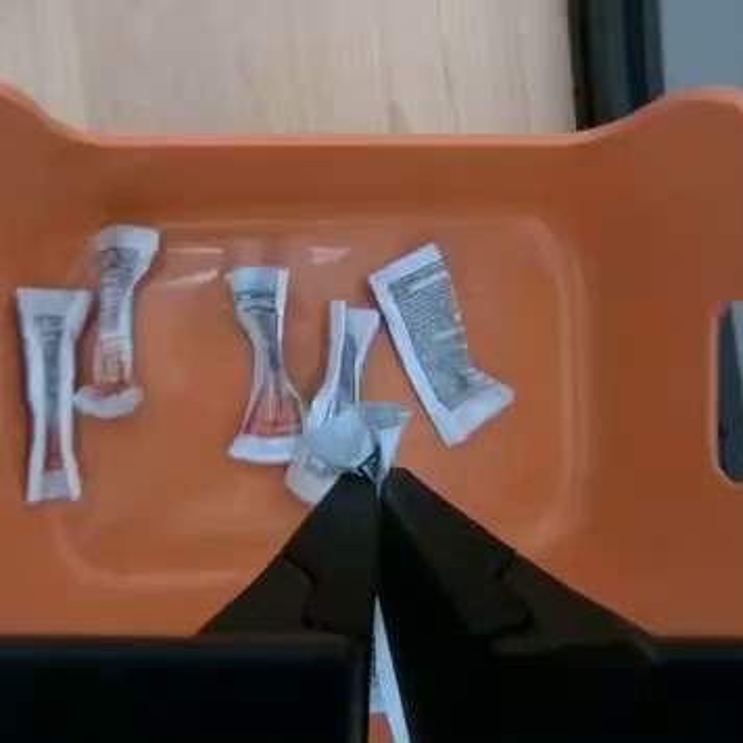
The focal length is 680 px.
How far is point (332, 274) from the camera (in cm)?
21.1
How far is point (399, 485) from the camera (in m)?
0.097
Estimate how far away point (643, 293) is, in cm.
20.0
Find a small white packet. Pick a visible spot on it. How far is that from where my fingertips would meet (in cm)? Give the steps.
Where the fingertips would meet: at (369, 493), depth ~ 10.9 cm
Small white packet: at (464, 397), depth ~ 21.8 cm
Forward = object depth - fingertip depth = 21.8 - 10.9 = 10.9 cm
Right of the fingertips ~ 4.1 cm
Down from the fingertips ~ -1.2 cm
Total distance = sqrt(forward**2 + right**2 + down**2) = sqrt(10.9**2 + 4.1**2 + (-1.2)**2) = 11.7 cm
